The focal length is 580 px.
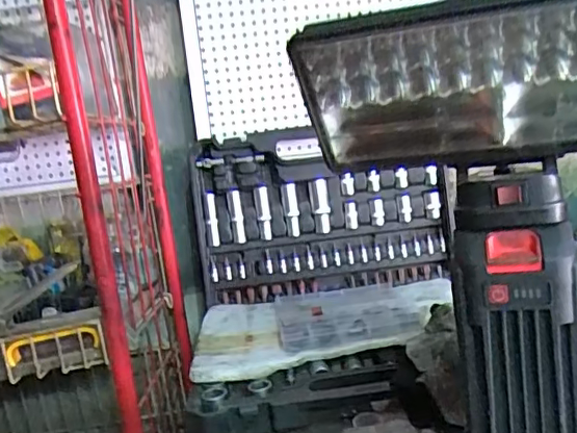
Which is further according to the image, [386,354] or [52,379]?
[52,379]

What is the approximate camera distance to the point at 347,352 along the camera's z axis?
2.204ft

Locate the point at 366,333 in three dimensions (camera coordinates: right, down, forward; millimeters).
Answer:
(93, 139, 686)

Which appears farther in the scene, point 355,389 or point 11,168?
point 11,168

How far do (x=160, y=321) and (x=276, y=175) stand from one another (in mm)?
287

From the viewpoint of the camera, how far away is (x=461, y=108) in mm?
331

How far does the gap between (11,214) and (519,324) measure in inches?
30.75

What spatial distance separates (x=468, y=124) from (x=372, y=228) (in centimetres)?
56.0

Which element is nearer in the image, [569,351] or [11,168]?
[569,351]

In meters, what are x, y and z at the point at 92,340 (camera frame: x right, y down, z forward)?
(-0.211, 0.134, 0.633)

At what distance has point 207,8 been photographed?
2.736 feet

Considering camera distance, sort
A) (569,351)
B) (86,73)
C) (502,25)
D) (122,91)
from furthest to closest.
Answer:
(122,91) → (86,73) → (569,351) → (502,25)

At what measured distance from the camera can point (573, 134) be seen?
0.34m

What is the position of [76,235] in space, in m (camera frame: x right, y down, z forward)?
(-0.291, 0.026, 0.811)

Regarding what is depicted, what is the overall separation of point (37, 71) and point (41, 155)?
27.4 centimetres

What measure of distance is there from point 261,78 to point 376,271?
343 millimetres

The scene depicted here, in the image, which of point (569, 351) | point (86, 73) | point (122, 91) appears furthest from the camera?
point (122, 91)

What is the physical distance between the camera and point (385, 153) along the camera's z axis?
0.36m

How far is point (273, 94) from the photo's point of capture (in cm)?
88.3

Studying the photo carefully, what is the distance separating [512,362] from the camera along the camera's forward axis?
1.146 feet

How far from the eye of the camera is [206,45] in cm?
85.7

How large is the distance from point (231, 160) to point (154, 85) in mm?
163

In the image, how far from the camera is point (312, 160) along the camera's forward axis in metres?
0.87
